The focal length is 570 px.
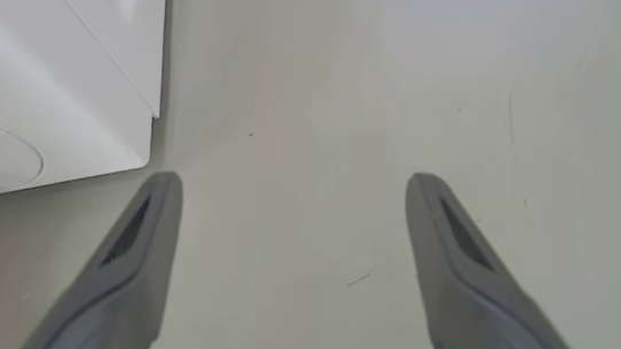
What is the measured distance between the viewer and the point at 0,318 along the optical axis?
1.227 feet

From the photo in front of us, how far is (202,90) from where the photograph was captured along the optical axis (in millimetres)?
422

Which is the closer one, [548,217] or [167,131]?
[548,217]

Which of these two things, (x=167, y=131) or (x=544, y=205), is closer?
(x=544, y=205)

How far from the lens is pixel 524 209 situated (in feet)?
1.075

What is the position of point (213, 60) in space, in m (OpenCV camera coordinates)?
(-0.075, -0.089, 0.434)

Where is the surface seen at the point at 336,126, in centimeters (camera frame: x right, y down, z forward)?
(1.9, -3.3, 38.1)

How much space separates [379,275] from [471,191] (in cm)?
7.3

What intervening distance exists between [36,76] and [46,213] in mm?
154

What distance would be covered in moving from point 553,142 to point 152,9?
12.08 inches

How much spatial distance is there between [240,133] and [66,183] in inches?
5.35

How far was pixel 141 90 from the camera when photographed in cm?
39.3

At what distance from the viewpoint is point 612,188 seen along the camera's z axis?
322mm

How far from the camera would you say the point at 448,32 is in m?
0.393

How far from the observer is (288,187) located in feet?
1.207

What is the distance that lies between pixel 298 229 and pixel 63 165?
160 mm

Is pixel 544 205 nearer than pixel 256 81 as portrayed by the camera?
Yes

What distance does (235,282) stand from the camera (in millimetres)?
347

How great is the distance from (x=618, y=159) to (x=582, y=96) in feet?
0.148

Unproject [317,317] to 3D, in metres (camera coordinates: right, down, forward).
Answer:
(0.004, 0.078, 0.327)

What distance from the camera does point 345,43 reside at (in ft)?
1.349
